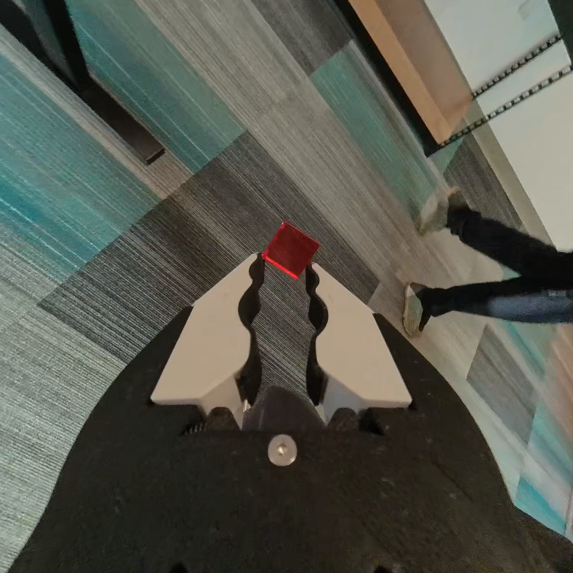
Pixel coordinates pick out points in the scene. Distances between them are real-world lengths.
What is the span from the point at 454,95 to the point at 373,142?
0.758 metres

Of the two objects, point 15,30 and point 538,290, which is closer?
point 15,30

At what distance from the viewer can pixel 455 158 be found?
163.2cm

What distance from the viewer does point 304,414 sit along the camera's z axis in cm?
76.1

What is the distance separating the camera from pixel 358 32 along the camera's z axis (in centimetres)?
126.3

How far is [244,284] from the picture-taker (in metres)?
0.110

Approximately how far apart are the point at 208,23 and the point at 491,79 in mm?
1730

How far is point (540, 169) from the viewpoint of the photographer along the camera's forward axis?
67.45 inches

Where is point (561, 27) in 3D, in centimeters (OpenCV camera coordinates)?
(101.3, -95.6, 88.6)

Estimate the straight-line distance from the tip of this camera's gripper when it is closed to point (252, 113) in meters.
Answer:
1.093

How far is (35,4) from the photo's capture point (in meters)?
0.518

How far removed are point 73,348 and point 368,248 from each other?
3.941 feet

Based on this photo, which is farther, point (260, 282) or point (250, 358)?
point (260, 282)

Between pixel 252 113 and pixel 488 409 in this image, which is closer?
pixel 252 113

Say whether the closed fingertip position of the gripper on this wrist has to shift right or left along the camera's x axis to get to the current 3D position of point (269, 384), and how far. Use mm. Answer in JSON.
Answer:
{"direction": "left", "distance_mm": 65}

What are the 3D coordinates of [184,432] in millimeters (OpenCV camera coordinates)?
(-24, 34, 57)

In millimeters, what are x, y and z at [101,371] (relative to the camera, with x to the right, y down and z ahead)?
(-541, 248, 701)

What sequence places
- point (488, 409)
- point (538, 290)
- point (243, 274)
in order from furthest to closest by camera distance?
point (488, 409)
point (538, 290)
point (243, 274)

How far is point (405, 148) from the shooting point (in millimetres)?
1403

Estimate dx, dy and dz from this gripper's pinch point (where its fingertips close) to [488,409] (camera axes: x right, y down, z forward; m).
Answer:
(1.327, 0.822, 1.425)

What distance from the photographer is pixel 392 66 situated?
1272mm

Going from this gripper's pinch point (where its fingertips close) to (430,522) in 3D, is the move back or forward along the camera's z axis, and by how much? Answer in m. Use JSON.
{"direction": "back", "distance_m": 0.112}

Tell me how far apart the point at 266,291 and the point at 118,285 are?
486 mm

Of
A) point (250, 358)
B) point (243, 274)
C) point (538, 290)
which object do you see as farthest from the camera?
point (538, 290)

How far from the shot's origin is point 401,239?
132.8 centimetres

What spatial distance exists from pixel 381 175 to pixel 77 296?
1.418m

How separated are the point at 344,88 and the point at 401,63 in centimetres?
39.1
